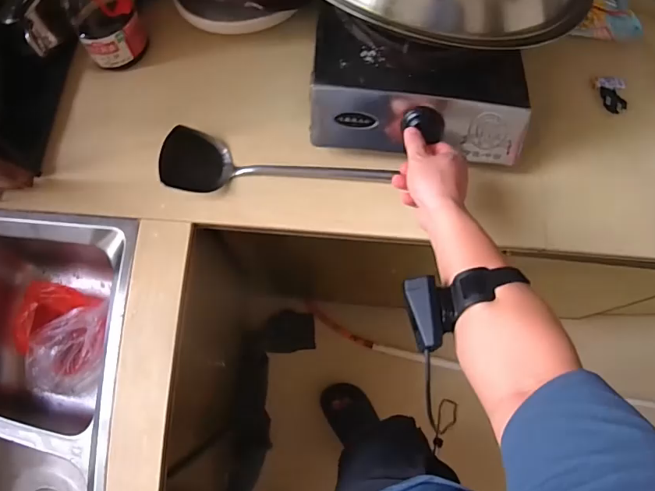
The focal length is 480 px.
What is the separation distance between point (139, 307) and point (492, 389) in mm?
439

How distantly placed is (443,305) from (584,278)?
1.644 ft

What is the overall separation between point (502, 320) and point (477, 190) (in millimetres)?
304

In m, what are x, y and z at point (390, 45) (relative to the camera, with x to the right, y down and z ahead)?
(0.087, -0.260, 0.587)

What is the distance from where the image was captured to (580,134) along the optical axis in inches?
26.32

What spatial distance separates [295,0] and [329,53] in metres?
0.146

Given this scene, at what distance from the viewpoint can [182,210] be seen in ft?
2.058

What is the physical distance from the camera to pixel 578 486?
22.2 centimetres

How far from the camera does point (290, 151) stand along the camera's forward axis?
64.6cm

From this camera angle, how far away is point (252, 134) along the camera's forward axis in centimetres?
65.8

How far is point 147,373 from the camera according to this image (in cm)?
55.9

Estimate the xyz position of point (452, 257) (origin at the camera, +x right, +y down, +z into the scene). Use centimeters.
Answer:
(12.2, 1.2, 45.8)

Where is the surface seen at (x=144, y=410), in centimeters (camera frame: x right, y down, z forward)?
(-22.7, 21.2, 55.1)

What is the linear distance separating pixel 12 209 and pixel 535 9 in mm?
781

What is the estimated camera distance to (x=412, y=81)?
0.570 metres

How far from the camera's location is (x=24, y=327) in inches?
25.12

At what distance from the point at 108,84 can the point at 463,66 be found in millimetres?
543

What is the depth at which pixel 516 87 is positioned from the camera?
0.585m
